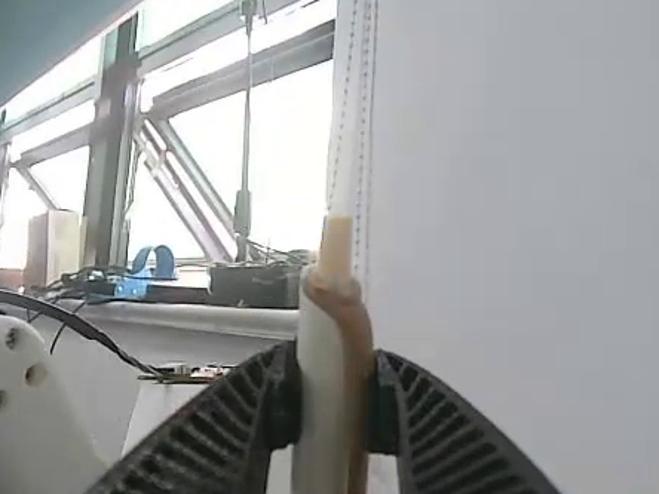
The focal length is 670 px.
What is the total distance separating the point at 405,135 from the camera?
67.4cm

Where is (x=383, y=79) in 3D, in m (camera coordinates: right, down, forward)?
(0.058, -0.180, 0.709)

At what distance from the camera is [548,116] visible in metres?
0.55

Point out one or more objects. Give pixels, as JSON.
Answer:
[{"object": "pen", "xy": [333, 269]}]

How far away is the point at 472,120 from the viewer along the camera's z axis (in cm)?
60.9

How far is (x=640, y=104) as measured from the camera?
0.48 meters

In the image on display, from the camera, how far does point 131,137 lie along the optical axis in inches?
68.17

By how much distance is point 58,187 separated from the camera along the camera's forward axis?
6.658 ft

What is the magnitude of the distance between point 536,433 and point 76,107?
179.0 cm

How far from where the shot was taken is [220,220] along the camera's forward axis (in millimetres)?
1374

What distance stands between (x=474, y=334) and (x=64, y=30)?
153.3cm

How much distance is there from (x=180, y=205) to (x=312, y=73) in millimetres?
466

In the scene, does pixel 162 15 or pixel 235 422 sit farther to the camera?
pixel 162 15

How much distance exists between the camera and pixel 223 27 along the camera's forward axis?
1.43 metres

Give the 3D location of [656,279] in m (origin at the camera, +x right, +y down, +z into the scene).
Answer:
(0.231, 0.023, 0.461)

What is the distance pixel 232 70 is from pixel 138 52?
1.510ft

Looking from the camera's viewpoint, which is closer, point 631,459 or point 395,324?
point 631,459
